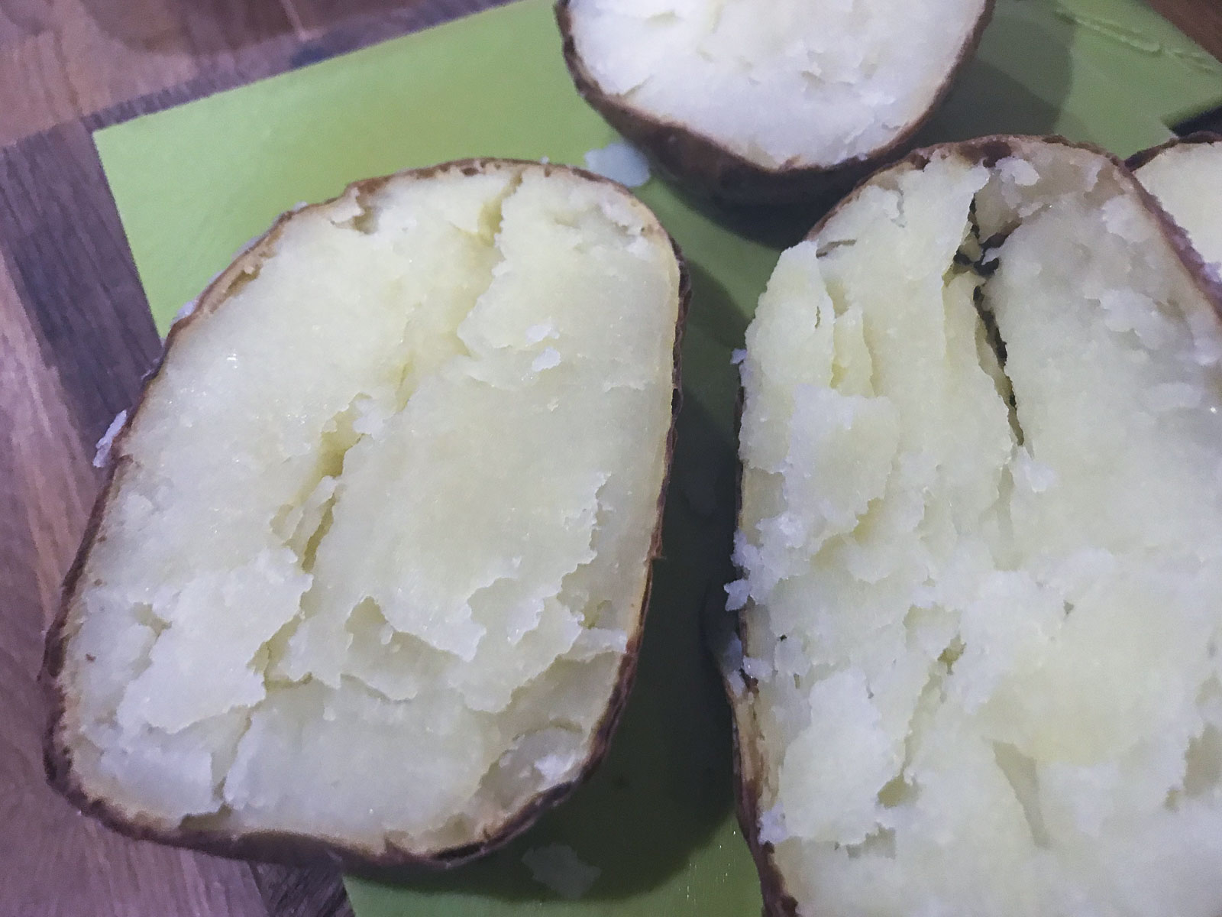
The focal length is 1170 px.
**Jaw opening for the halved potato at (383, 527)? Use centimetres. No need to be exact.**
7 centimeters.

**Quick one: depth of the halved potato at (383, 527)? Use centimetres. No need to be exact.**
15 centimeters.

